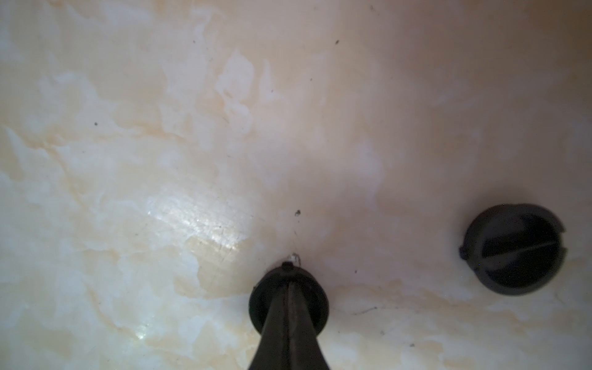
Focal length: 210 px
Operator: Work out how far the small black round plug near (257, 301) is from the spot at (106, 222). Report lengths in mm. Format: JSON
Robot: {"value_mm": 78}
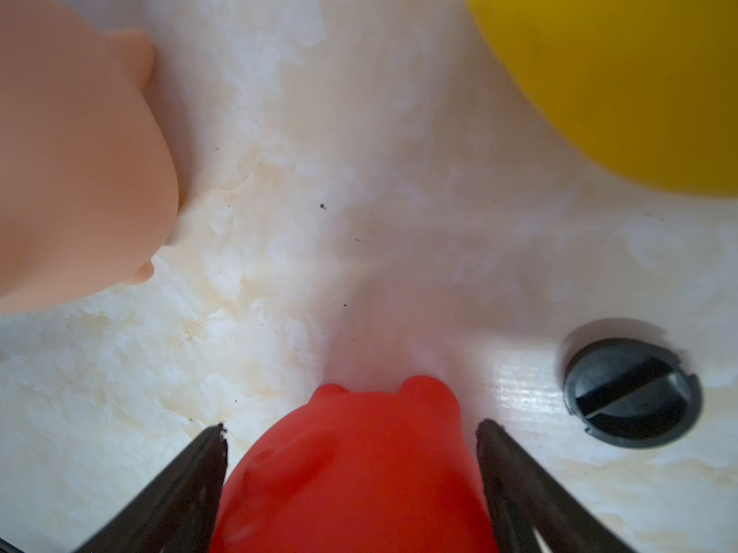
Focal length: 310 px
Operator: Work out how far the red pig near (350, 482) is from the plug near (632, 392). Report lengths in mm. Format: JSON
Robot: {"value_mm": 100}
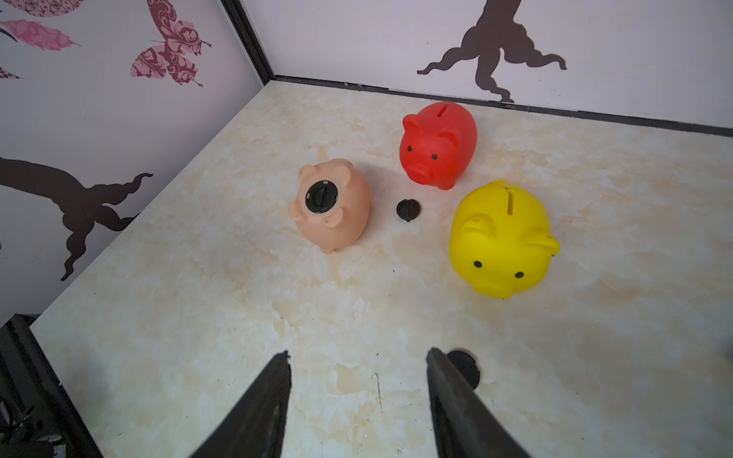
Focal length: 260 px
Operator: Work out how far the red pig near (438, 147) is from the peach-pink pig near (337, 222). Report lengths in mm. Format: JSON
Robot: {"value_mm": 162}
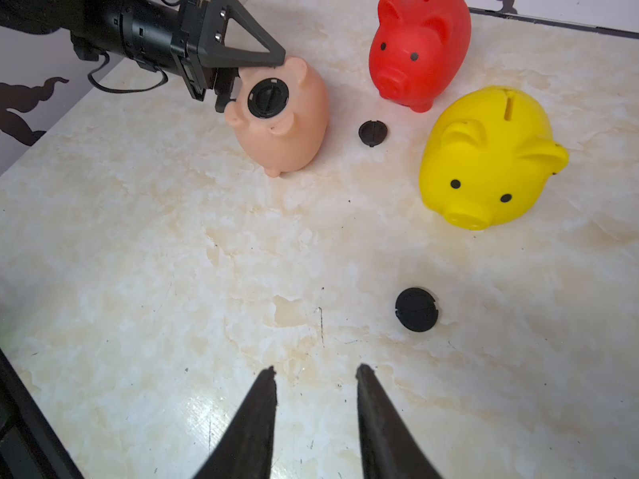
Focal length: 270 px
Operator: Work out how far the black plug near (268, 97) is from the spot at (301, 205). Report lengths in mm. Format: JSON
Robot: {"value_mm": 115}
